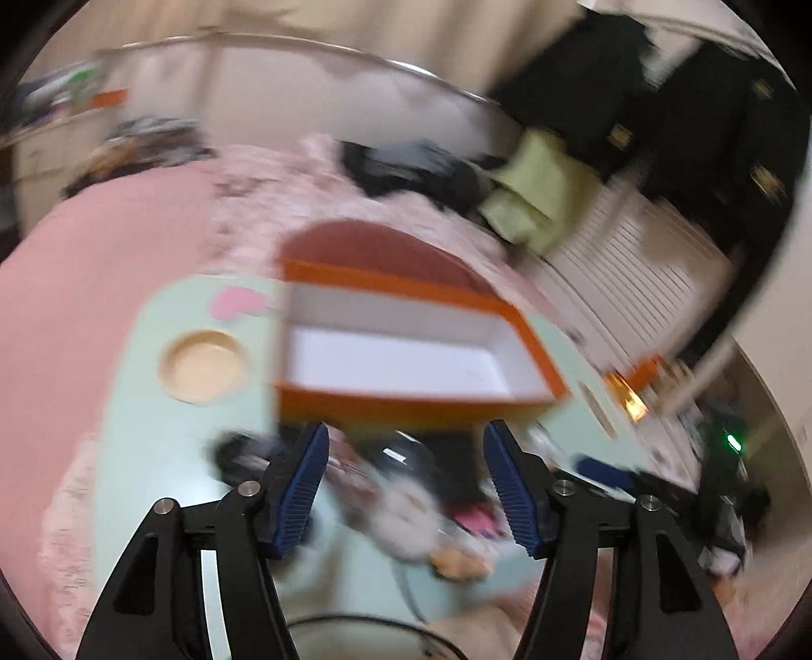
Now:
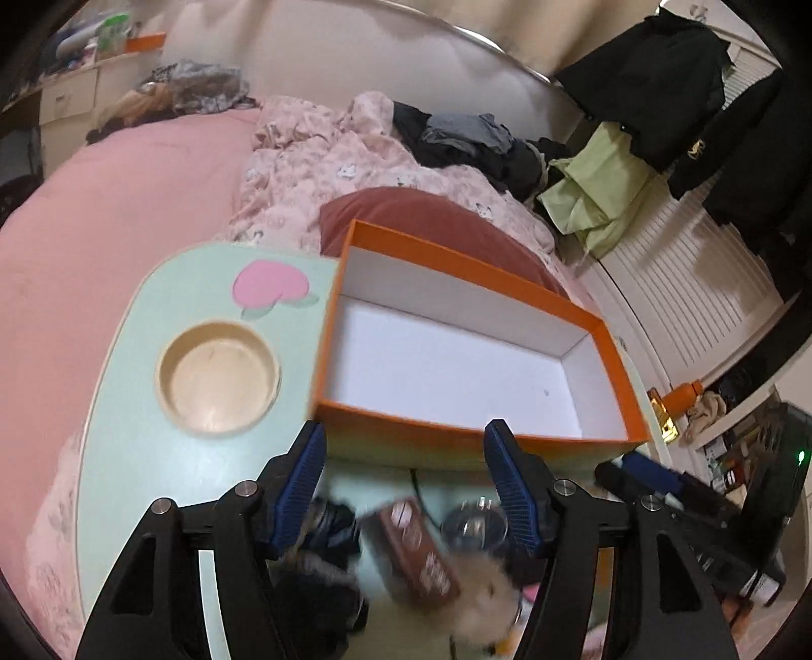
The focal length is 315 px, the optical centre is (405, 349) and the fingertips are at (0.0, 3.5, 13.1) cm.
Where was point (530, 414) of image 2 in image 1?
[459, 385]
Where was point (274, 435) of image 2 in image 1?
[249, 404]
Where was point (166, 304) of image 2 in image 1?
[162, 322]
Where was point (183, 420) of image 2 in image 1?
[182, 396]
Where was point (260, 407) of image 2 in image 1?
[236, 384]
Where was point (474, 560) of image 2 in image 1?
[404, 485]
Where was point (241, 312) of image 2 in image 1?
[217, 323]
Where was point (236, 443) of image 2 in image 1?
[220, 409]
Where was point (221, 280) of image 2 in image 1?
[199, 303]
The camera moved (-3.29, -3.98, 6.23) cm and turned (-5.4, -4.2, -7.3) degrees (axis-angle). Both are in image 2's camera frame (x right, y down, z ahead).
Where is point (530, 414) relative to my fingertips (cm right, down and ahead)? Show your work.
In image 1: (459, 385)
Lens distortion: too large to triangulate
Depth ≈ 22.5 cm
Right of the camera ≈ 9.6 cm
Down from the camera ≈ 5.0 cm
Offset = (right, down, depth) − fingertips = (9.6, 5.0, 22.5) − (0.0, 3.5, 13.1) = (9.6, 1.5, 9.4) cm
Between the fingers? no
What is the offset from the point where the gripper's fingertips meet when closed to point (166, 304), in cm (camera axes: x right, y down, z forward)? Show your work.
In image 1: (162, 322)
Lens distortion: too large to triangulate
Depth ≈ 15.5 cm
Right of the camera ≈ -15.1 cm
Down from the camera ≈ -2.8 cm
Offset = (right, down, depth) − fingertips = (-15.1, -2.8, 15.5) − (0.0, 3.5, 13.1) = (-15.1, -6.3, 2.4) cm
Between the fingers? no
